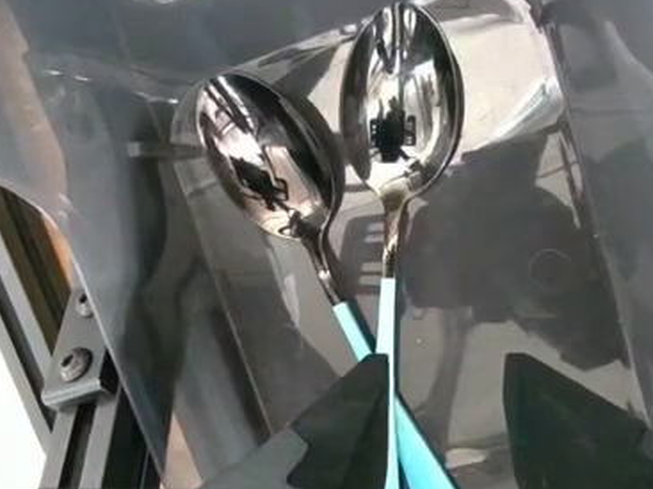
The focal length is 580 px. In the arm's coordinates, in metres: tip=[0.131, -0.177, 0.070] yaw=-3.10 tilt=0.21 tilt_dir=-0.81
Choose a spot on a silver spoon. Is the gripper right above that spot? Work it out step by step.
Silver spoon: at (404, 95)
Where the gripper would land: (457, 286)
Gap right in the image ≈ -0.015 m
Gap up in the image ≈ 0.059 m
Image right, in the arm's axes = (cos(yaw), sin(yaw)) = (cos(-3.10), sin(-3.10)) = (-0.999, -0.042)
Image up, in the arm's axes = (-sin(yaw), cos(yaw)) = (0.042, -0.999)
Move = gap right * image right + gap up * image up = -0.015 * (-0.999, -0.042) + 0.059 * (0.042, -0.999) = (0.017, -0.058) m
New position = tip + move = (0.131, -0.177) + (0.017, -0.058) = (0.148, -0.235) m
Length of the move = sqrt(0.017^2 + (-0.058)^2) = 0.060 m
Lined up (within 0.02 m)? 0.060 >= 0.02, so no
